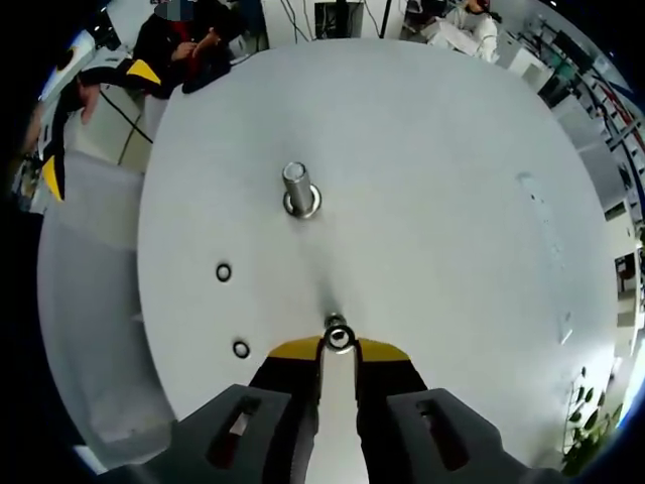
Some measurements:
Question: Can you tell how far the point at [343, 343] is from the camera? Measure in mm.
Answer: Around 125 mm.

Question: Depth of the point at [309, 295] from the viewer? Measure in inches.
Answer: Its depth is about 7.4 in.

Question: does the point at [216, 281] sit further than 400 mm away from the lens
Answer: No.

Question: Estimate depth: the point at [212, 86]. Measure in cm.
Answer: 27.2 cm or so.

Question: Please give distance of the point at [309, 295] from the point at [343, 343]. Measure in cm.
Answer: Looks like 7.0 cm.

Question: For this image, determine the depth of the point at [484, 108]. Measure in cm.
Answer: The point at [484, 108] sits about 26.1 cm away.

